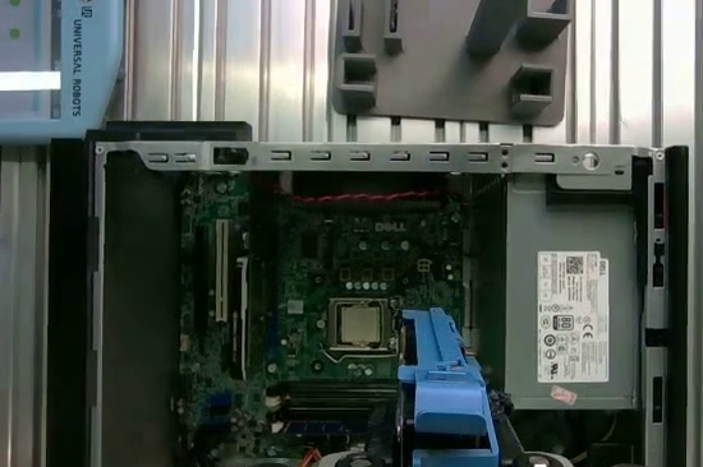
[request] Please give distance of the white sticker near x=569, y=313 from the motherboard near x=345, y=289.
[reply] 20 centimetres
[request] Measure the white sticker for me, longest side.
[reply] 8 centimetres
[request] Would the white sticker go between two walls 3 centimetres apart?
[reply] nope
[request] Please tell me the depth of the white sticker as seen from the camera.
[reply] 30 centimetres
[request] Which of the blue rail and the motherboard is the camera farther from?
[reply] the motherboard
